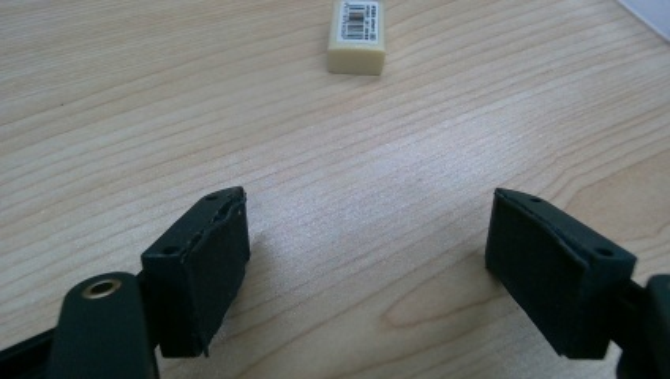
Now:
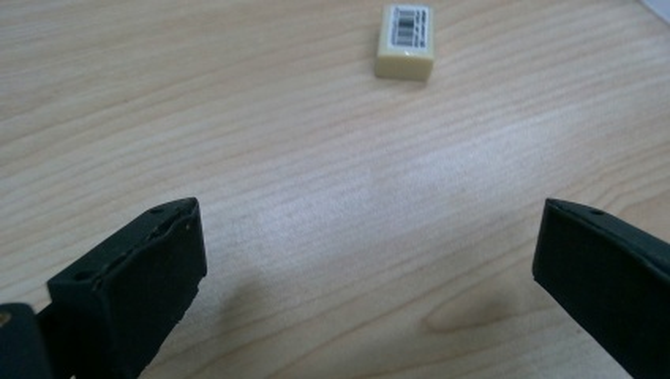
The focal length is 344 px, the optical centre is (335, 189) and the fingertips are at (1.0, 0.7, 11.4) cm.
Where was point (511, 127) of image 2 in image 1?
[465, 116]
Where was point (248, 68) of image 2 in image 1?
[196, 68]
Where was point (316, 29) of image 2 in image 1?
[267, 27]
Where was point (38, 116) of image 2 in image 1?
out of view
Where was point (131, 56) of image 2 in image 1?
[70, 58]
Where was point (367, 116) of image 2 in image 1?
[320, 110]
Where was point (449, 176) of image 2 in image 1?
[405, 166]
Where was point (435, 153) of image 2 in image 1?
[390, 145]
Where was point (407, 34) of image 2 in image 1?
[357, 27]
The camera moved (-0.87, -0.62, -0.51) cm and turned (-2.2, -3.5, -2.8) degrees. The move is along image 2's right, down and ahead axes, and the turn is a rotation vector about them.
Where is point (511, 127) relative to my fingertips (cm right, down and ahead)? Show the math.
In image 1: (465, 116)
Lens distortion: small
Corrected for the turn = (465, 116) rotated by (2.2, 3.5, 2.8) degrees = (495, 107)
Shift in y = 107 - 127 = -20 px
Pixels from centre = 107 - 189 = -82 px
Depth = (focal length · move down - pixels from centre · move ahead) / shift = (344 · (-0.62) - (-82) · (-0.51)) / (-20) = (-213.28 - 41.82) / (-20) = -255.1 / (-20) = 12.8 cm
Right of the camera = (x - centre x) · depth / focal length = (511 - 335) · 12.8 / 344 = 6.5 cm
Down from the camera = (y - centre y) · depth / focal length = (127 - 189) · 12.8 / 344 = -2.3 cm
From the fingertips = (right, down, depth) - fingertips = (6.5, -2.3, 12.8) - (1.0, 0.7, 11.4) = (5.5, -3.0, 1.4) cm
Would the fingertips close on that exact spot? no
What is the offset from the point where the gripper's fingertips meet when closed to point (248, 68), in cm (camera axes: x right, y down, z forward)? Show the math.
In image 1: (196, 68)
Lens distortion: small
Corrected for the turn = (196, 68) rotated by (2.2, 3.5, 2.8) degrees = (224, 50)
Shift in x = 224 - 248 = -24 px
Pixels from centre = 224 - 335 = -111 px
Depth = (focal length · move right - pixels from centre · move ahead) / shift = (344 · (-0.87) - (-111) · (-0.51)) / (-24) = (-299.28 - 56.61) / (-24) = -355.89 / (-24) = 14.8 cm
Right of the camera = (x - centre x) · depth / focal length = (248 - 335) · 14.8 / 344 = -3.7 cm
Down from the camera = (y - centre y) · depth / focal length = (68 - 189) · 14.8 / 344 = -5.2 cm
From the fingertips = (right, down, depth) - fingertips = (-3.7, -5.2, 14.8) - (1.0, 0.7, 11.4) = (-4.7, -5.9, 3.4) cm
Would the fingertips close on that exact spot? no
